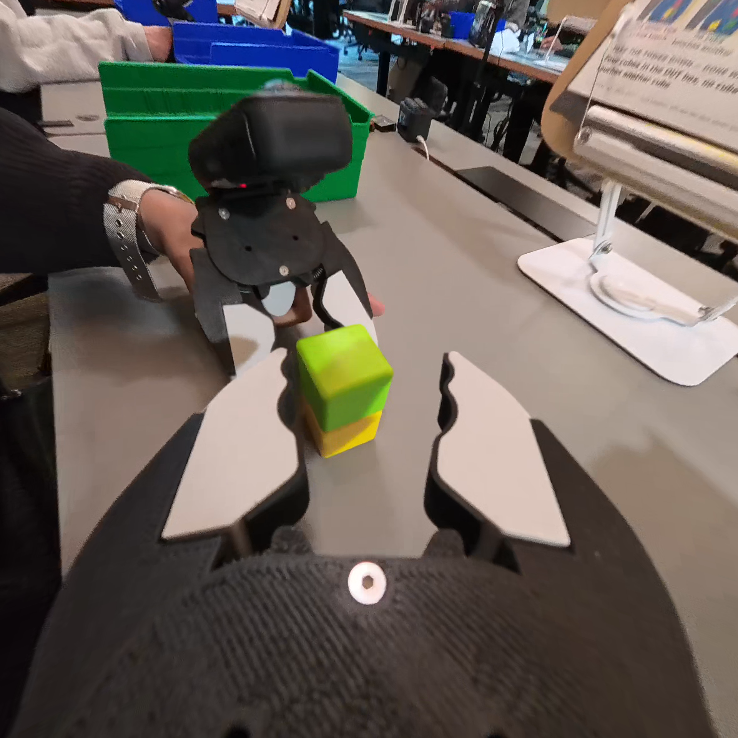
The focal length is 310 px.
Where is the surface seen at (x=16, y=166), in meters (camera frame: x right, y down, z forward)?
(-0.227, -0.131, 0.200)

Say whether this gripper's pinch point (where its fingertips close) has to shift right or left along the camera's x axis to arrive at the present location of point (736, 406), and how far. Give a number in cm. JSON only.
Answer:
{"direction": "right", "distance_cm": 34.3}

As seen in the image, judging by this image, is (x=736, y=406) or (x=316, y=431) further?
(x=736, y=406)

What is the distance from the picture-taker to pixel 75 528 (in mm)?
176

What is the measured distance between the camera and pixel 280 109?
10.5 cm

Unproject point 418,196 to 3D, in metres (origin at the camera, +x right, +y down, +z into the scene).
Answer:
(0.077, -0.273, 0.489)

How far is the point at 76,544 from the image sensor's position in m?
0.171

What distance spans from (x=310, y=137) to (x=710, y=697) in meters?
0.327

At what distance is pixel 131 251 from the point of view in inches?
8.93

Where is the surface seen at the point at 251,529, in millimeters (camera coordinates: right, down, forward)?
(-24, 34, 65)

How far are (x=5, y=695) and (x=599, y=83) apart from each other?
565 mm

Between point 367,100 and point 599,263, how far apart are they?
29.83 inches

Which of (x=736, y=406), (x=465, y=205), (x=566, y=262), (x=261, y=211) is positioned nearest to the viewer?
(x=261, y=211)

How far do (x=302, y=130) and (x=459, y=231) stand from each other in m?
0.373

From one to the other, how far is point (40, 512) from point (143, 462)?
3.12 inches

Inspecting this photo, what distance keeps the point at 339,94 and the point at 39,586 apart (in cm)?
58.2

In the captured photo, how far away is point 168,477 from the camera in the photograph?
2.81 inches

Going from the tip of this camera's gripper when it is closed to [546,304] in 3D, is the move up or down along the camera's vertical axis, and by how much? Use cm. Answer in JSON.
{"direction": "up", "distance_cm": 6.7}

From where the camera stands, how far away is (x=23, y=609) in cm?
16.7

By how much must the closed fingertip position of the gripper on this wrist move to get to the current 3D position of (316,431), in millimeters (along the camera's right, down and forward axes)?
(-33, 46, 50)

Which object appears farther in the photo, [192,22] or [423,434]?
[192,22]

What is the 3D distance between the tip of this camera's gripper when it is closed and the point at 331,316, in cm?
7.4

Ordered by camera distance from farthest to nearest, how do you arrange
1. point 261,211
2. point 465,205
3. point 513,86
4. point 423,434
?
point 513,86, point 465,205, point 423,434, point 261,211

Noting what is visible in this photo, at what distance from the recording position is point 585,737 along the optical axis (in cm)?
3.7

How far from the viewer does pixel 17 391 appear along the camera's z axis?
287 mm

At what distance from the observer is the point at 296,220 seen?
19.2 centimetres

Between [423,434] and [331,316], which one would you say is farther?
[423,434]
